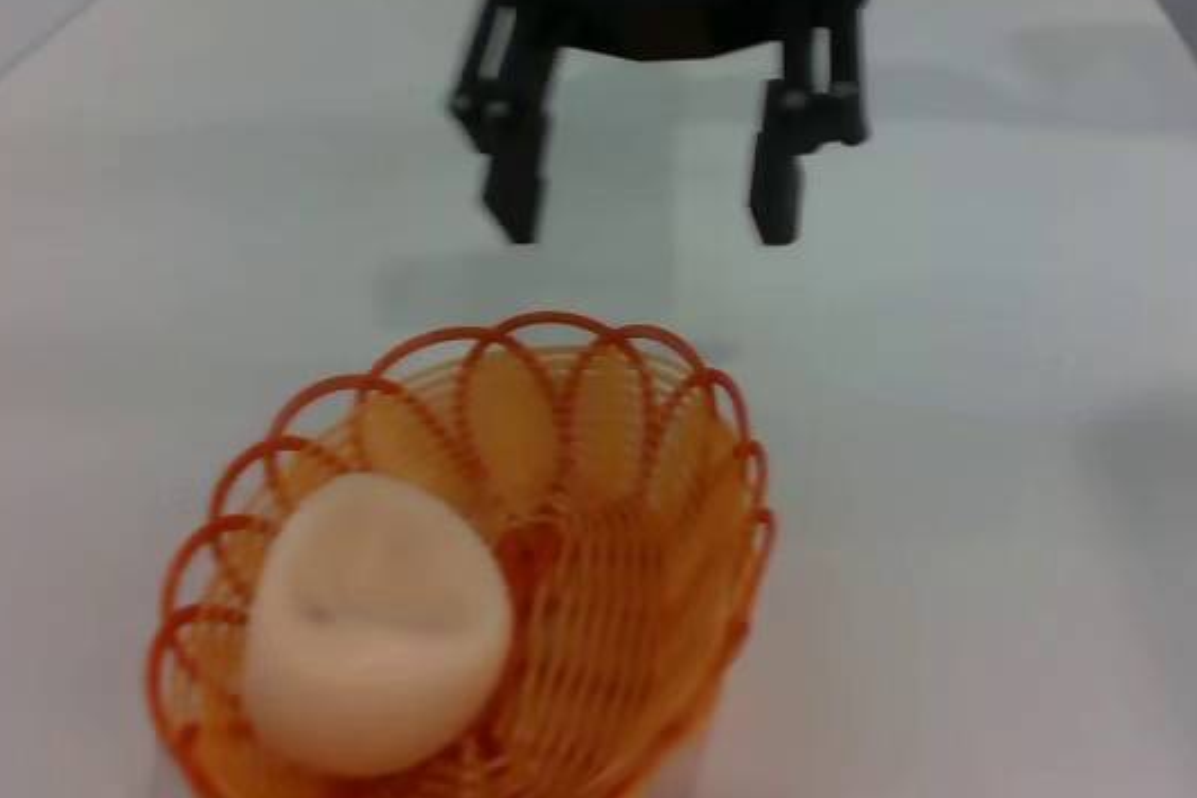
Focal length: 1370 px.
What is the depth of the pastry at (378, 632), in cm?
28.8
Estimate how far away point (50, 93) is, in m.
0.69
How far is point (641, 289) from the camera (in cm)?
49.2
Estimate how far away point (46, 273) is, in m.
0.54
